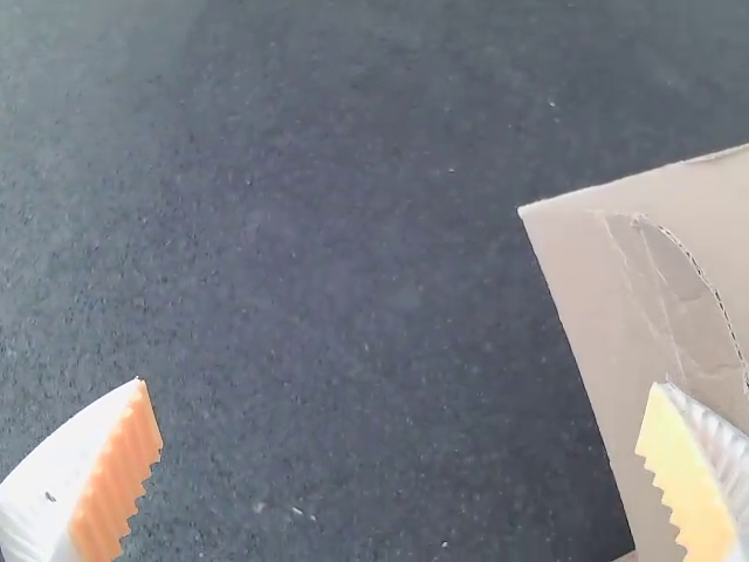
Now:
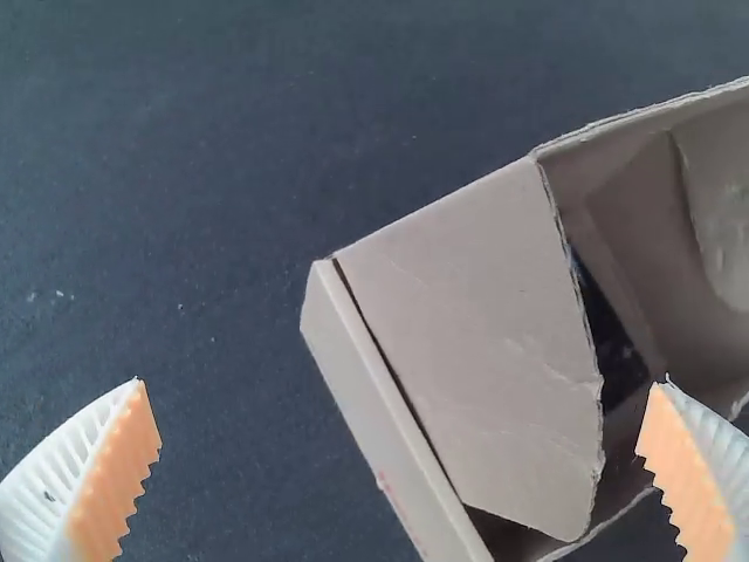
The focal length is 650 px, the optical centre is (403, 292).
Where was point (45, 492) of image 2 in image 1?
on the gripper
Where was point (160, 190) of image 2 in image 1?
[430, 406]
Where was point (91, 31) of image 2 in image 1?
[331, 165]
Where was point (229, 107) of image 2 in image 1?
[513, 307]
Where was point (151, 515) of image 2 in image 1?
out of view
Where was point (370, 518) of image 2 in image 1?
out of view
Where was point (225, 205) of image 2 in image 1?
[505, 435]
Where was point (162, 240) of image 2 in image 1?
[429, 468]
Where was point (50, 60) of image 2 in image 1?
[277, 196]
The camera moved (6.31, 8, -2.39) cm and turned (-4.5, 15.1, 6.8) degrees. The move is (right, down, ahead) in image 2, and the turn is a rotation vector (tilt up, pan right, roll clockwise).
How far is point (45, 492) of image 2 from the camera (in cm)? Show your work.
Same point in image 1: it moves with the camera, so can't triangulate
Depth ≈ 8.8 cm
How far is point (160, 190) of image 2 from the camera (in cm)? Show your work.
Same point in image 1: (430, 406)
Lens distortion: too large to triangulate
Depth ≈ 29.4 cm
